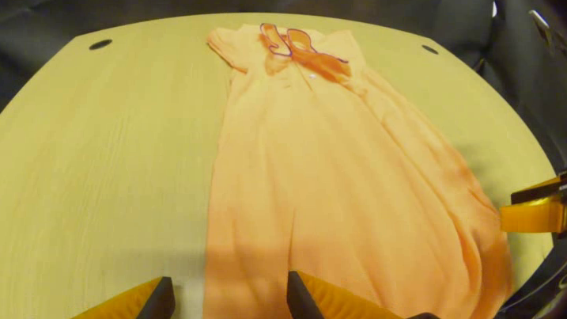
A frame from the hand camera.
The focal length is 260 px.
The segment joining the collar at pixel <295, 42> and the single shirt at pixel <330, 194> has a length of 312 millimeters.
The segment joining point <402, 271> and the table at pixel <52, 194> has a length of 323 millimeters.
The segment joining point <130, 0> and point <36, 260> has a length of 701 millimeters.
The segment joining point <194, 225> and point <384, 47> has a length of 578 millimeters.
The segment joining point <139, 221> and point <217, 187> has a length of 72 millimeters.
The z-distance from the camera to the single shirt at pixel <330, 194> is 211 millimeters.
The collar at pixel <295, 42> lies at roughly 388 millimeters from the camera.
